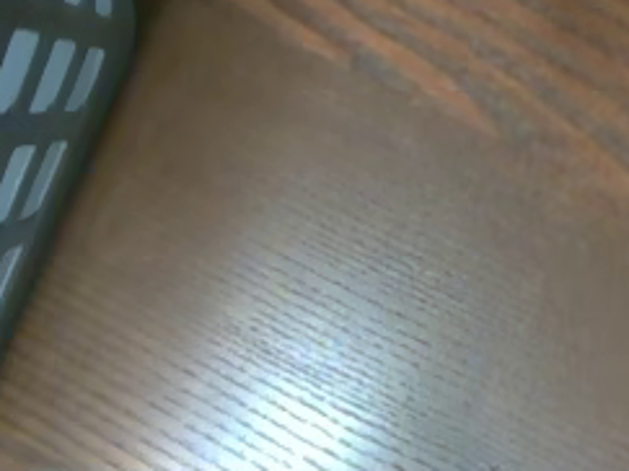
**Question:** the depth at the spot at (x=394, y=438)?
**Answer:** Somewhere near 0.315 m.

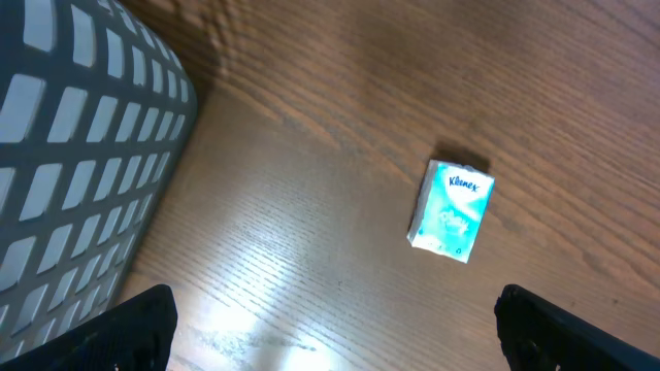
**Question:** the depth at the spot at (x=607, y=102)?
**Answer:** Somewhere near 0.290 m.

